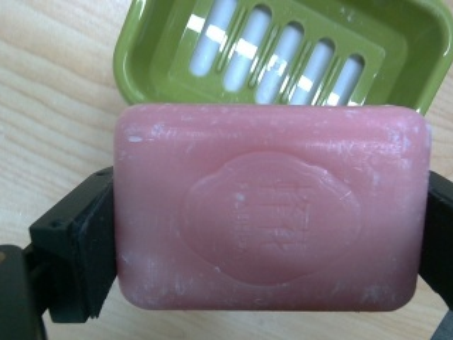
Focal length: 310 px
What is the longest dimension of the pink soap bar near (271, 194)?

about 7 cm

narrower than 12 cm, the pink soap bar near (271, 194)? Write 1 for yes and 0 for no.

1

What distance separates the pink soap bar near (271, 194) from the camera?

about 7 cm

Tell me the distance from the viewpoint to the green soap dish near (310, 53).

about 14 cm

